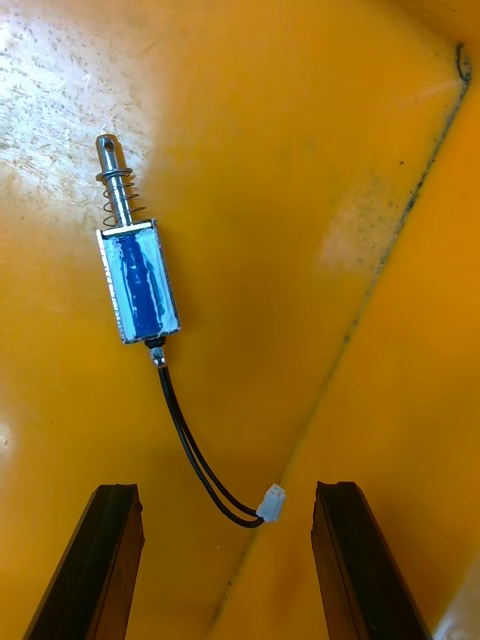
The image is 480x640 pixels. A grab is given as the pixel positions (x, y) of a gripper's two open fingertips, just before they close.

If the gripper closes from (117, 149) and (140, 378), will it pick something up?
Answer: Yes

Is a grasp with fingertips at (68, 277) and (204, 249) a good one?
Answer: Yes

